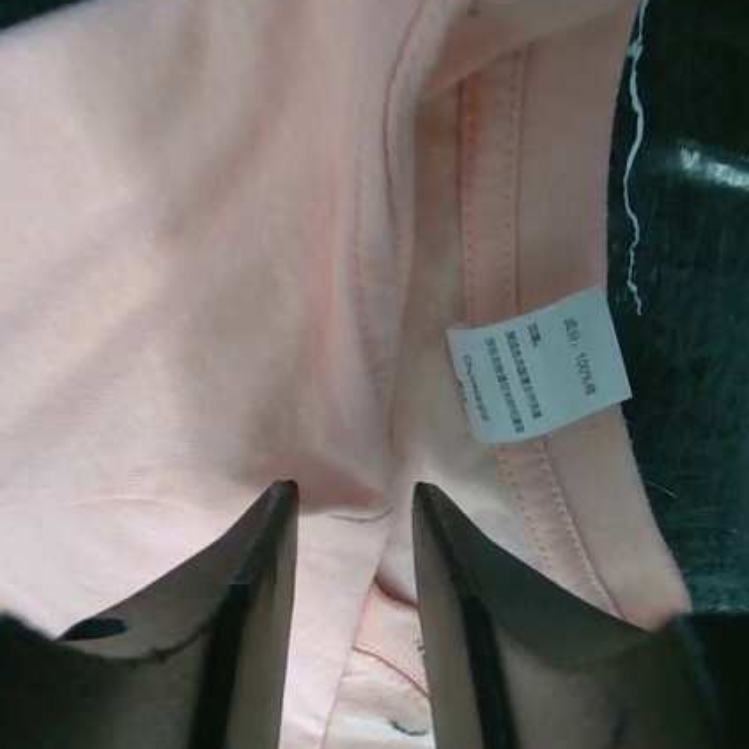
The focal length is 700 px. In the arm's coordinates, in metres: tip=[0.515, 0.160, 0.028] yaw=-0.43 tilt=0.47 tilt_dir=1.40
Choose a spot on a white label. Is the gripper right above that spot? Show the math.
White label: pixel (537, 372)
Where the gripper would land: (356, 484)
Gap right in the picture ≈ 0.037 m
Gap up in the picture ≈ 0.029 m
Picture right, in the arm's axes = (cos(yaw), sin(yaw)) = (cos(-0.43), sin(-0.43)) = (0.909, -0.417)
Picture up, in the arm's axes = (-sin(yaw), cos(yaw)) = (0.417, 0.909)
Move = gap right · picture right + gap up · picture up = 0.037 · (0.909, -0.417) + 0.029 · (0.417, 0.909) = (0.046, 0.011) m
New position = tip + move = (0.515, 0.160) + (0.046, 0.011) = (0.561, 0.171) m
Distance to move = √(0.046² + 0.011²) = 0.047 m
Lined up (within 0.02 m)? 0.047 ≥ 0.02, so no
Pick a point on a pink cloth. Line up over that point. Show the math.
Pink cloth: pixel (135, 259)
Where the gripper would land: (356, 484)
Gap right in the picture ≈ -0.044 m
Gap up in the picture ≈ 0.049 m
Picture right, in the arm's axes = (cos(yaw), sin(yaw)) = (cos(-0.43), sin(-0.43)) = (0.909, -0.417)
Picture up, in the arm's axes = (-sin(yaw), cos(yaw)) = (0.417, 0.909)
Move = gap right · picture right + gap up · picture up = -0.044 · (0.909, -0.417) + 0.049 · (0.417, 0.909) = (-0.020, 0.063) m
New position = tip + move = (0.515, 0.160) + (-0.020, 0.063) = (0.495, 0.223) m
Distance to move = √((-0.020)² + 0.063²) = 0.066 m
Lined up already (within 0.02 m)? 0.066 ≥ 0.02, so no
